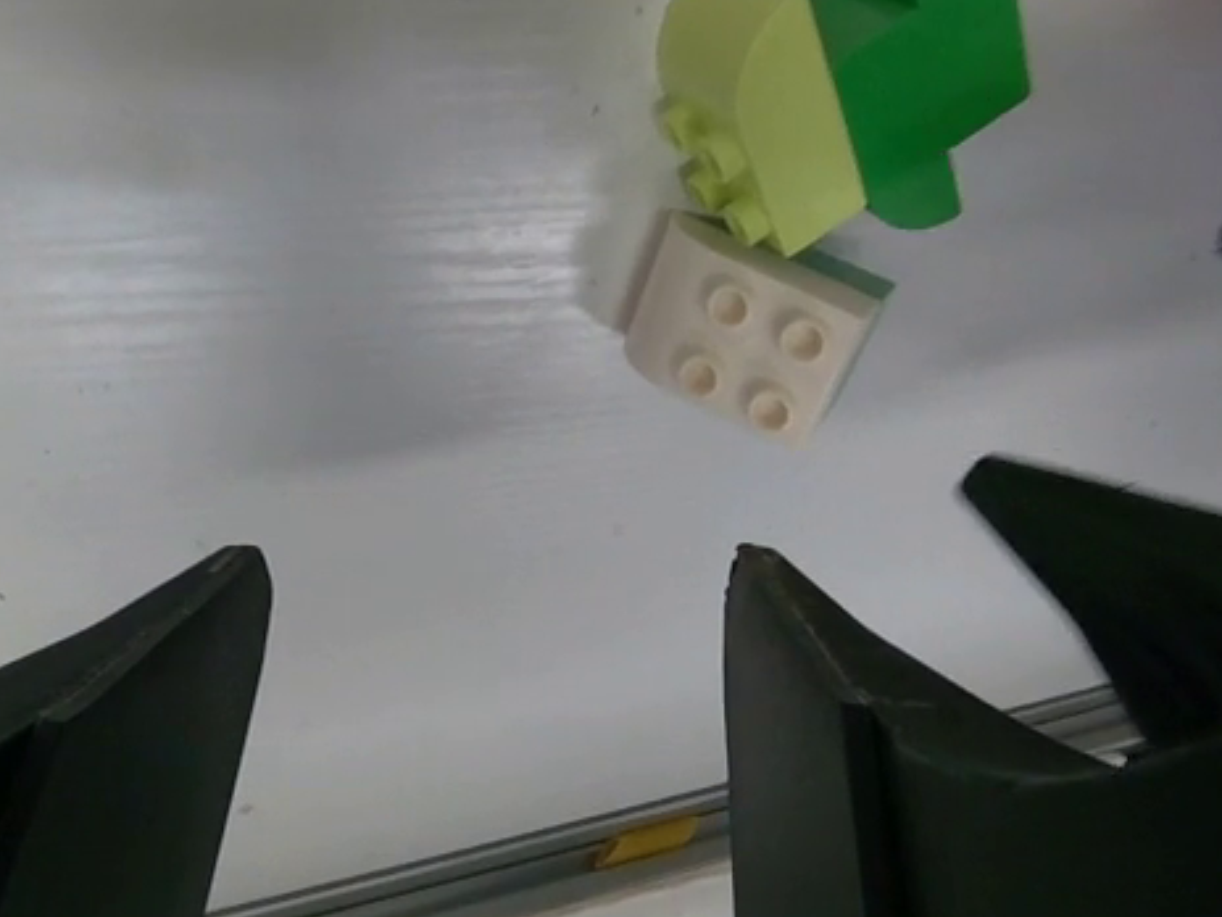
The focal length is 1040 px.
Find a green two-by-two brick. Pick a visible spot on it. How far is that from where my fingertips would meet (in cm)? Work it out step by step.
Where the fingertips would meet: at (458, 576), depth ≈ 14.9 cm
Green two-by-two brick: at (825, 96), depth ≈ 18.5 cm
Forward = object depth - fingertip depth = 18.5 - 14.9 = 3.6 cm
Right of the fingertips ≈ 6.4 cm
Down from the fingertips ≈ -8.2 cm
Straight-line distance = sqrt(forward^2 + right^2 + down^2) = sqrt(3.6^2 + 6.4^2 + (-8.2)^2) = 11.0 cm
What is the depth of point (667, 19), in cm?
19.8
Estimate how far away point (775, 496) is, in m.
0.289
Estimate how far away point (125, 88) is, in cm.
17.4
